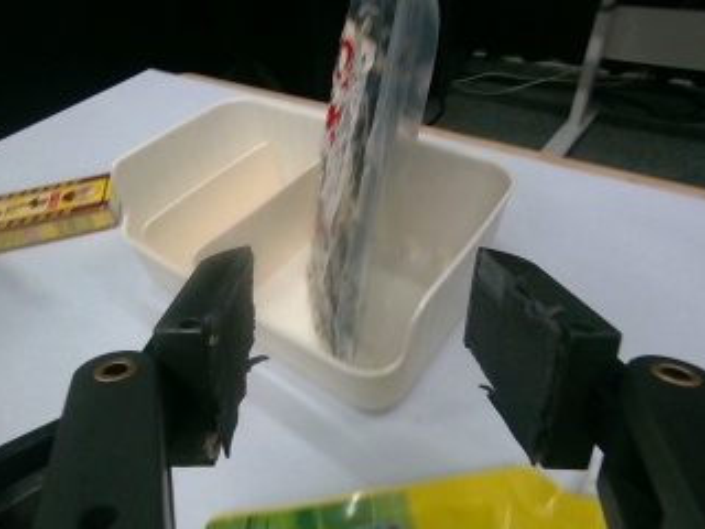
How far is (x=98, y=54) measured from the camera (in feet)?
4.007

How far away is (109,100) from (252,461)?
55.8 centimetres

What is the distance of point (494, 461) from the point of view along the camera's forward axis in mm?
246

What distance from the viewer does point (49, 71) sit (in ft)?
3.651

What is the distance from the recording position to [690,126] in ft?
5.455

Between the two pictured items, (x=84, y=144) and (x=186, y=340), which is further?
(x=84, y=144)

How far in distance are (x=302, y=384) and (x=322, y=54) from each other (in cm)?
152.4

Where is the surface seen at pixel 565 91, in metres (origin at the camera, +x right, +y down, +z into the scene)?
(0.821, -0.673, 1.924)

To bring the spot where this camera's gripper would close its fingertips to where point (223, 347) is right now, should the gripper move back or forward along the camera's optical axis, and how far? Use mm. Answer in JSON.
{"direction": "back", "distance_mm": 37}

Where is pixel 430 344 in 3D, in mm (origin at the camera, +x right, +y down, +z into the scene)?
(42, 44, 265)

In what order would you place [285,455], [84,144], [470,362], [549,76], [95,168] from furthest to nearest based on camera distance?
[549,76] → [84,144] → [95,168] → [470,362] → [285,455]

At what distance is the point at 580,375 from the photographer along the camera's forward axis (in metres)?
0.073

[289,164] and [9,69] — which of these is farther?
[9,69]

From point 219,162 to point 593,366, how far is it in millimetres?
349

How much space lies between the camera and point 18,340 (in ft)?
1.046

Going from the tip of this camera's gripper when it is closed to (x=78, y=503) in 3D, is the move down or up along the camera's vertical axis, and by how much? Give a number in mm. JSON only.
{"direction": "down", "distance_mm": 17}

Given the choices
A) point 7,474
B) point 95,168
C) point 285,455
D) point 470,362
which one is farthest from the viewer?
point 95,168

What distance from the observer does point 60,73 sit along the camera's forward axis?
113.7 centimetres

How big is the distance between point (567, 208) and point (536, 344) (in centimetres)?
34.8

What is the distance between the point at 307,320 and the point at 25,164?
410 millimetres

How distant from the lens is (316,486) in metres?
0.240

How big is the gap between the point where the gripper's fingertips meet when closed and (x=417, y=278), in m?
0.232

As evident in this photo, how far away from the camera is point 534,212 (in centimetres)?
39.0

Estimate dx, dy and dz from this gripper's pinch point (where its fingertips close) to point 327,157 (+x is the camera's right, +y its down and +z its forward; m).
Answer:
(-0.013, -0.060, 0.129)

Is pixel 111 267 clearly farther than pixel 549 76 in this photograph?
No

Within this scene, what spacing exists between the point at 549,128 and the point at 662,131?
34.0 centimetres

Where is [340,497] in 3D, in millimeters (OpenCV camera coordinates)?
(-6, 115, 236)
